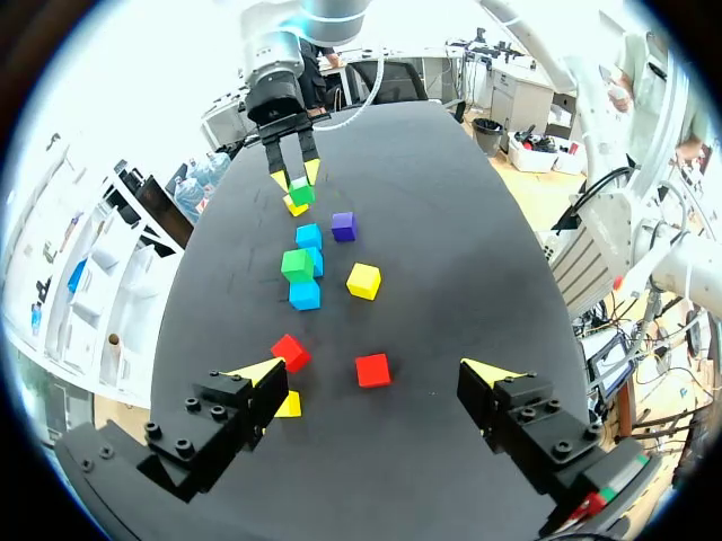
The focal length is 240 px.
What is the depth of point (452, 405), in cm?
21.7
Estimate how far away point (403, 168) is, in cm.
42.8
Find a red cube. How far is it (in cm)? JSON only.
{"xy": [372, 369], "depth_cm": 22.5}
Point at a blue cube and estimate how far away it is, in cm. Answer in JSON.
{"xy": [307, 233], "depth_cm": 33.1}
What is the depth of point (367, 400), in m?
0.23
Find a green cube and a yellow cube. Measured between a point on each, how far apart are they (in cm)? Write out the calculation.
Green cube: at (297, 265), depth: about 26.6 cm
Yellow cube: at (364, 281), depth: about 27.7 cm
Offset across the image: about 8.1 cm
Depth offset = 27.7 - 26.6 = 1.1 cm
Total distance = sqrt(offset across the image^2 + depth offset^2) = sqrt(8.1^2 + 1.1^2) = 8.2 cm
